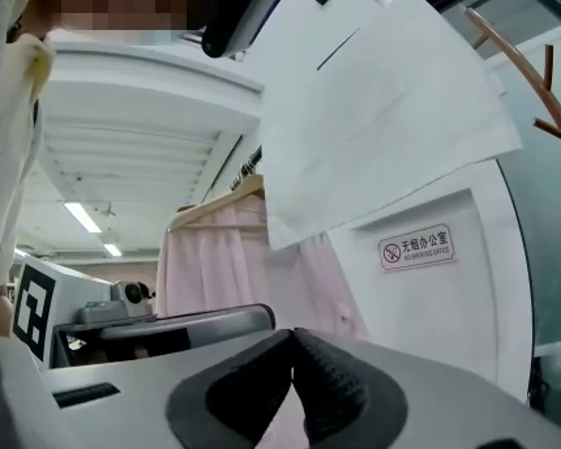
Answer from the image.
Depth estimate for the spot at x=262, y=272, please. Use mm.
459 mm

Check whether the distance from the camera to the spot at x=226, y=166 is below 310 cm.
Yes

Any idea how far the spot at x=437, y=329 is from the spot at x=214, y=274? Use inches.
25.8 in

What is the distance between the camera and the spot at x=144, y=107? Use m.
1.103 m

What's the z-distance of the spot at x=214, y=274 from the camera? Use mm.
396 mm

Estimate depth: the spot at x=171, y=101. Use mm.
1123 mm

